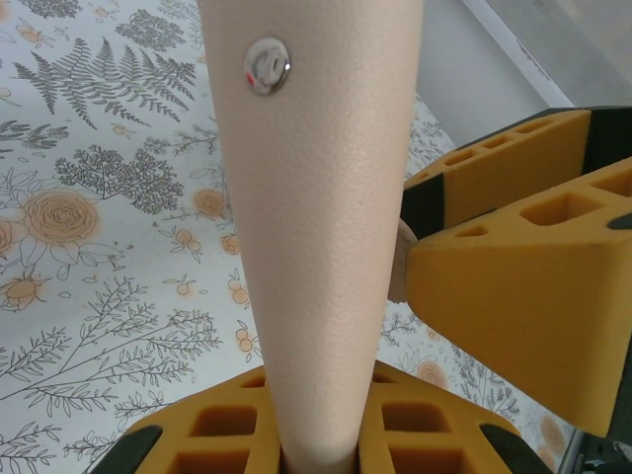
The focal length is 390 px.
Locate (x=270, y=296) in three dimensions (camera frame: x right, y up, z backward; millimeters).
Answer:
(-6, -8, -54)

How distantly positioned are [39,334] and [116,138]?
0.517 ft

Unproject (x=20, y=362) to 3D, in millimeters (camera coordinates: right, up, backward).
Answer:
(-151, -65, -199)

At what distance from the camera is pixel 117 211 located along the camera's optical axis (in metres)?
0.27

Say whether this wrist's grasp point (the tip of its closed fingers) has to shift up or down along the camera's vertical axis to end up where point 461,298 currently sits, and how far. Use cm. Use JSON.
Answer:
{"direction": "up", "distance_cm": 2.3}

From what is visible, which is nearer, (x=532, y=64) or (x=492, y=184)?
(x=492, y=184)

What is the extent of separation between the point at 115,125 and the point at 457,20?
0.65 meters

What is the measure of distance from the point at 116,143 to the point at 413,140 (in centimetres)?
43.4

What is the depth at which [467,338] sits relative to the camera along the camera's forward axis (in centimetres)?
7.4

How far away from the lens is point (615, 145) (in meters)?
0.10

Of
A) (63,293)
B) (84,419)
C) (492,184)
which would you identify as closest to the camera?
(492,184)

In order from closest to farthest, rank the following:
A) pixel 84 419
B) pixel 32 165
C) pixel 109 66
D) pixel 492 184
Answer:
1. pixel 492 184
2. pixel 84 419
3. pixel 32 165
4. pixel 109 66

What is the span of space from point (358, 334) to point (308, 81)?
0.03 m

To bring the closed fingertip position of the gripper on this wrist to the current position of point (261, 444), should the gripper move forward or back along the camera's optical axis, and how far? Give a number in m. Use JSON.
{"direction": "back", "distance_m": 0.035}

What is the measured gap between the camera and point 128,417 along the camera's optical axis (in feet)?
0.70

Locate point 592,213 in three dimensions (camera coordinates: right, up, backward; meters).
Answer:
(0.044, 0.004, -0.061)

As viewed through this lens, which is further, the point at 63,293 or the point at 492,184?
the point at 63,293

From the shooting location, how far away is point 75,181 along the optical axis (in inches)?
10.39

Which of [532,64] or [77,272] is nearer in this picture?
[77,272]

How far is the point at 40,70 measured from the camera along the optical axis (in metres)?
0.29

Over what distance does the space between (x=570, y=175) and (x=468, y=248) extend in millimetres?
66

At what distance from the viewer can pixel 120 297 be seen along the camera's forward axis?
24.2cm

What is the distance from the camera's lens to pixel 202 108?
1.220 ft

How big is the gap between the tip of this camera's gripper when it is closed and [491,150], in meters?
0.08

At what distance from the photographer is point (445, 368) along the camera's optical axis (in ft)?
1.23

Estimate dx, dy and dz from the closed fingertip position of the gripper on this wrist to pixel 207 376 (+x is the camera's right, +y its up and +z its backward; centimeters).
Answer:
(-6.8, -5.4, -15.4)
